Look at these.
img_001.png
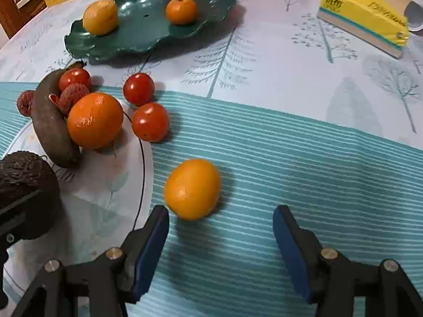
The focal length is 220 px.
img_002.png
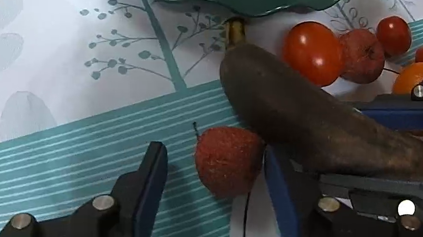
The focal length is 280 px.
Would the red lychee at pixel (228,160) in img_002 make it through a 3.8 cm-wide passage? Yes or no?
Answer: Yes
